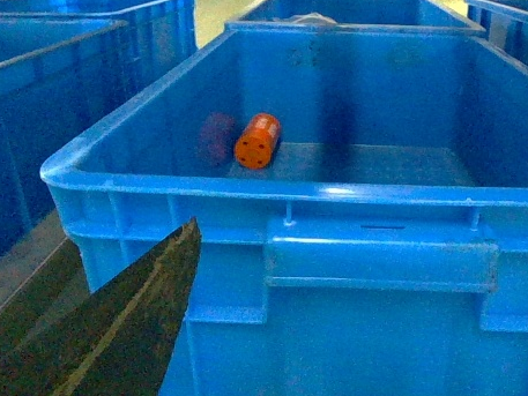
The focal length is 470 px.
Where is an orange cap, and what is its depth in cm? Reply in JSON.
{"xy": [259, 141], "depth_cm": 55.0}
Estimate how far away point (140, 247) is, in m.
0.220
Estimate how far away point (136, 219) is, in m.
0.212
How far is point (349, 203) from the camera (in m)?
0.202
